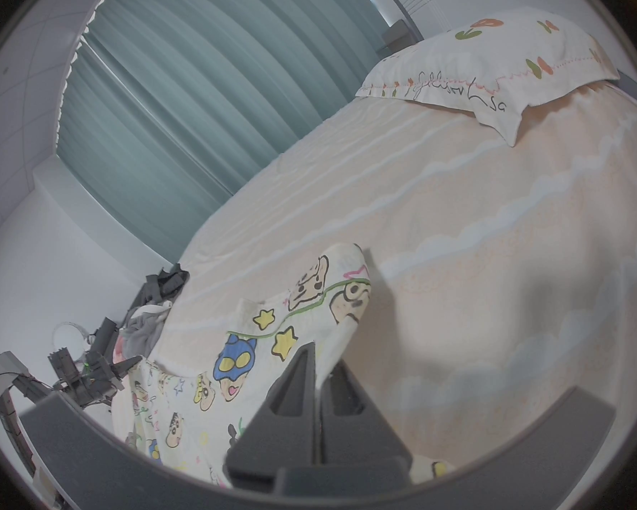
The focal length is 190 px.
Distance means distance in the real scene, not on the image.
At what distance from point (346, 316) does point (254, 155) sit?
4.719ft

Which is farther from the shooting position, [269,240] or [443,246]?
[269,240]

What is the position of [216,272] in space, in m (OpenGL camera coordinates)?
(-0.214, -0.039, -0.358)

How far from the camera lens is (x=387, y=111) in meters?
0.313

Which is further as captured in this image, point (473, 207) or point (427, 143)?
point (427, 143)

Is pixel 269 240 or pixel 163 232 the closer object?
pixel 269 240

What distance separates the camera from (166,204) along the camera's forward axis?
1485mm

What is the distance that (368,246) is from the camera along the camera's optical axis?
0.145 m

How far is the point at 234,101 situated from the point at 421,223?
56.00 inches

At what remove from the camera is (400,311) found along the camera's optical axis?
3.91 inches

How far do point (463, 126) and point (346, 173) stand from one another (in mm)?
164

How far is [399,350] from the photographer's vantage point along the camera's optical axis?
87 millimetres

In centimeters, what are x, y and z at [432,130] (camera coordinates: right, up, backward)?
(14.2, 15.0, -17.9)

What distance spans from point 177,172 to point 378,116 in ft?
5.557

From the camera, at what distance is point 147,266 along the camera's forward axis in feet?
6.180

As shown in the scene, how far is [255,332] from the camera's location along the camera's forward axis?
5.63 inches

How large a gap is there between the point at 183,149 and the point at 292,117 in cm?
92.3

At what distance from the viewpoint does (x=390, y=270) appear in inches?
4.70

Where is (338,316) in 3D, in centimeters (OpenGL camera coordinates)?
(1.1, -3.2, -9.4)

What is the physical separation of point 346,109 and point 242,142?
859 mm

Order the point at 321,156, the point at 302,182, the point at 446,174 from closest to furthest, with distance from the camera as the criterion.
the point at 446,174 → the point at 302,182 → the point at 321,156

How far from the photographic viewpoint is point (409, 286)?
104mm

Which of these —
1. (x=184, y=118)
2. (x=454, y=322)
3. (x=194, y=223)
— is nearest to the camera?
(x=454, y=322)
